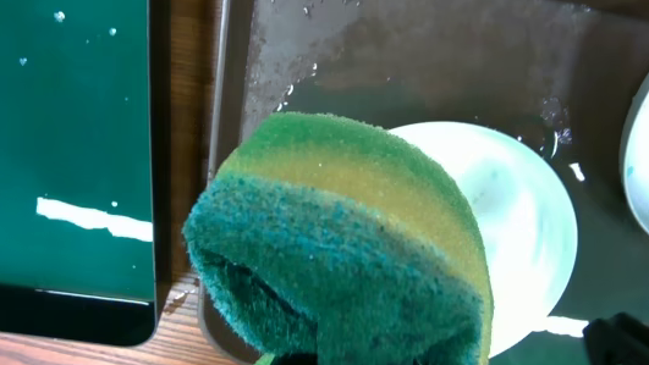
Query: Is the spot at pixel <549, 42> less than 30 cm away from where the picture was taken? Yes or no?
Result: Yes.
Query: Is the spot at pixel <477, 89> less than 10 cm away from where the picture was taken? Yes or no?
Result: No.
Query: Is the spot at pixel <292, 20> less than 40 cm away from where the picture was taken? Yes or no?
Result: Yes.
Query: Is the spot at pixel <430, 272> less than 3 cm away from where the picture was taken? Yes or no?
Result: No.
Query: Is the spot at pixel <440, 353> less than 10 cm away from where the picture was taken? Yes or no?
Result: Yes.
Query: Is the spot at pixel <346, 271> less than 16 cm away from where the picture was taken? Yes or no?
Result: Yes.
